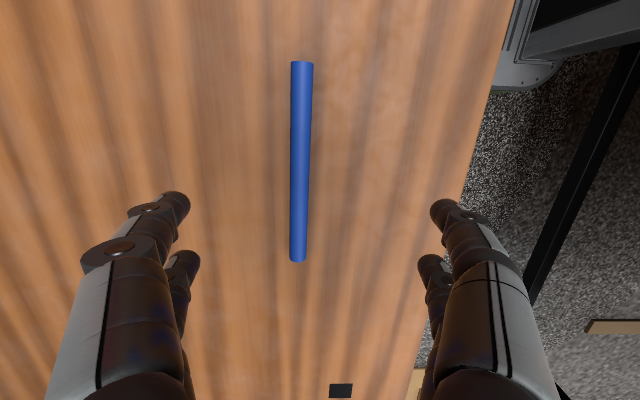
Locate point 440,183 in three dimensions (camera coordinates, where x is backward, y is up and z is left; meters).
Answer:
(-0.253, 0.018, -0.133)

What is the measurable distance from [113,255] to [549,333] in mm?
2400

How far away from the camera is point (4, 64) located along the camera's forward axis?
20.0 cm

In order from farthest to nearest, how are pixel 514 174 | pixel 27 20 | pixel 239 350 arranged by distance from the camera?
pixel 514 174, pixel 239 350, pixel 27 20

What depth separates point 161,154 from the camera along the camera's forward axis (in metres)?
0.232

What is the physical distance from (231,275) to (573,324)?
7.684 ft

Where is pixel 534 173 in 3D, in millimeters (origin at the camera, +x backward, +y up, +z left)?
(-1152, 133, -1080)

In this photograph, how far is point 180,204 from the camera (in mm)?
114

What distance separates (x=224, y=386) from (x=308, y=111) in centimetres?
43.2

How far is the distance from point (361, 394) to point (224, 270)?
0.318 m

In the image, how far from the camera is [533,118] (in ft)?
3.463

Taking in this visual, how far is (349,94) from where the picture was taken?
21.8 cm

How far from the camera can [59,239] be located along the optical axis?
26.3 centimetres

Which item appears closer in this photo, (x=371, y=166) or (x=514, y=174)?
(x=371, y=166)

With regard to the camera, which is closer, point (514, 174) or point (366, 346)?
point (366, 346)

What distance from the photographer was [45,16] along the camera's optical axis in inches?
7.45

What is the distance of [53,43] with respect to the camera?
7.72 inches

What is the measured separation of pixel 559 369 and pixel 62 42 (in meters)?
2.890

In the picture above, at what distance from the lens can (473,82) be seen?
0.713 feet

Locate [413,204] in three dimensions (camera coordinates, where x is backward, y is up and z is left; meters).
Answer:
(-0.261, -0.005, -0.107)

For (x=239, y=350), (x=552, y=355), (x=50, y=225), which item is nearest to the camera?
(x=50, y=225)

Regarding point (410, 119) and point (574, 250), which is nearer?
point (410, 119)

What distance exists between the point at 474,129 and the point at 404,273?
0.185 meters
